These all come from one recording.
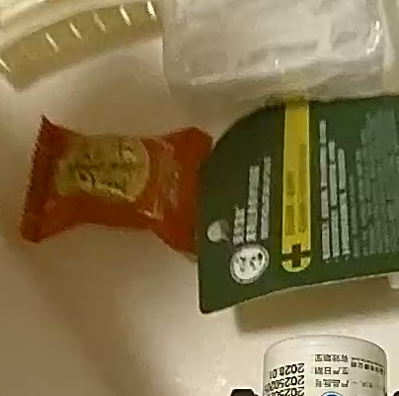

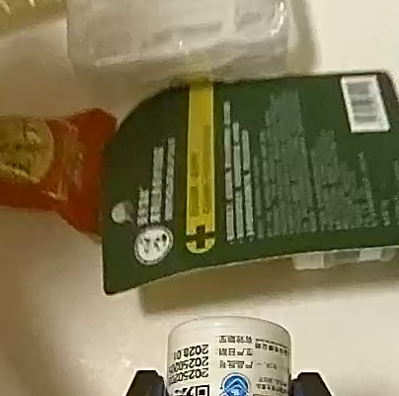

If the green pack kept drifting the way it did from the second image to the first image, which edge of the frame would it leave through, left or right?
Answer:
right
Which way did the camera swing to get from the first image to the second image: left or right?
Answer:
right
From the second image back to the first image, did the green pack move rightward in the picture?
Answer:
yes
